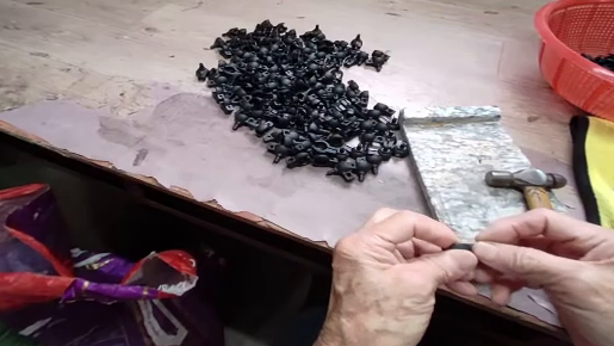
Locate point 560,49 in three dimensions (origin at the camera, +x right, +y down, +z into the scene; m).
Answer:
(0.265, -0.171, 0.375)

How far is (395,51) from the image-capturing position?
0.503m

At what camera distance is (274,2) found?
1.930 ft

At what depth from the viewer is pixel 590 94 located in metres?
0.390

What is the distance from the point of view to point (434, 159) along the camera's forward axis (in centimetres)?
36.9

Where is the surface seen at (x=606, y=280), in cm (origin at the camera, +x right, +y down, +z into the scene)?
(14.8, 6.8, 20.5)

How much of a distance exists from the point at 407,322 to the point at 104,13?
2.134ft

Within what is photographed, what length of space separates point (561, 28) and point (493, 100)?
181 millimetres

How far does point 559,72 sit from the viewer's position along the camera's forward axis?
406mm

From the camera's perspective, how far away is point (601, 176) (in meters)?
0.370

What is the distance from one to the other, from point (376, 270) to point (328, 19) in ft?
1.668

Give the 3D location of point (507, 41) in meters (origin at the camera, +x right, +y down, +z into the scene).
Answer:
(0.312, -0.270, 0.552)

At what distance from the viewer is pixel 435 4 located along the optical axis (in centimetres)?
61.3

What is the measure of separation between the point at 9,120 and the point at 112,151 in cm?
14.2

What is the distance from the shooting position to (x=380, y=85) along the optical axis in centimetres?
45.3

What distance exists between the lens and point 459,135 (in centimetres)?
39.3

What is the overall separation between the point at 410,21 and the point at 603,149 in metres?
0.361
